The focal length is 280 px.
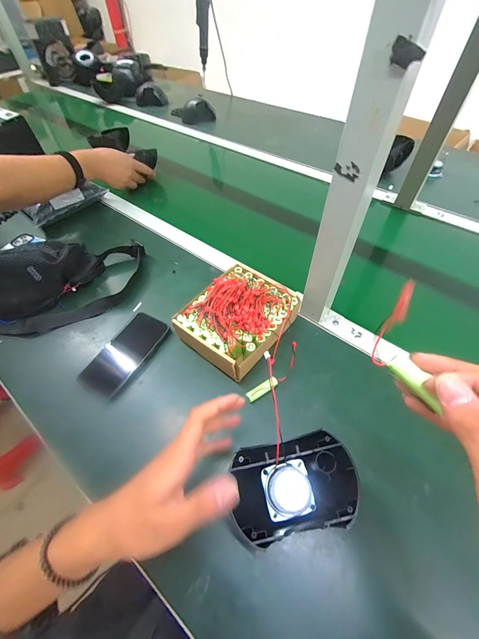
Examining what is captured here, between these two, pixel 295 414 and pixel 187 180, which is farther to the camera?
pixel 187 180

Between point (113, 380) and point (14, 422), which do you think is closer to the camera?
point (113, 380)

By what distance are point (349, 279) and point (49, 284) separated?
2.733ft

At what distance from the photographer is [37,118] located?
5.190 ft

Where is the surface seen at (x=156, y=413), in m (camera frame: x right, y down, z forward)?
(-0.124, 0.142, 0.422)

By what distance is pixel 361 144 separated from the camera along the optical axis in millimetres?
271

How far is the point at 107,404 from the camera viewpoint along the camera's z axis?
16.44 inches

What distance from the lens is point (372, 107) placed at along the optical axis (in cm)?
24.7

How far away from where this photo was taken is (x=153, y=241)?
634 millimetres

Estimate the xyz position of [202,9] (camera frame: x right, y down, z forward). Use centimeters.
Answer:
(-12.1, -102.4, 92.7)

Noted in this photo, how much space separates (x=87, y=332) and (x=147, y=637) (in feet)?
1.423

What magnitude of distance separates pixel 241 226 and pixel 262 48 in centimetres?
68.2

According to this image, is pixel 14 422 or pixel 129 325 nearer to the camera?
pixel 129 325

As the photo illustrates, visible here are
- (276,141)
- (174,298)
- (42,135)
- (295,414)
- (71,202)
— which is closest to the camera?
(295,414)

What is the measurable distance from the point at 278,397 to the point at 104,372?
10.48 inches

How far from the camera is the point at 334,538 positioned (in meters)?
0.310

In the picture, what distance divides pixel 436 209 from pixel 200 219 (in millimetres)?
858

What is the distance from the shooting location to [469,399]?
169 mm

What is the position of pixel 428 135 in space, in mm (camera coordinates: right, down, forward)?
(384, -374, 569)

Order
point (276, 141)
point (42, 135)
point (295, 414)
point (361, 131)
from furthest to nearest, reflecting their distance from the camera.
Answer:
point (42, 135), point (276, 141), point (295, 414), point (361, 131)

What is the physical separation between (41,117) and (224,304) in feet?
6.308

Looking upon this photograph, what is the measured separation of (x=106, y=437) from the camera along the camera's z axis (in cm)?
40.6

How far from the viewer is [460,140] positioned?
1584 mm
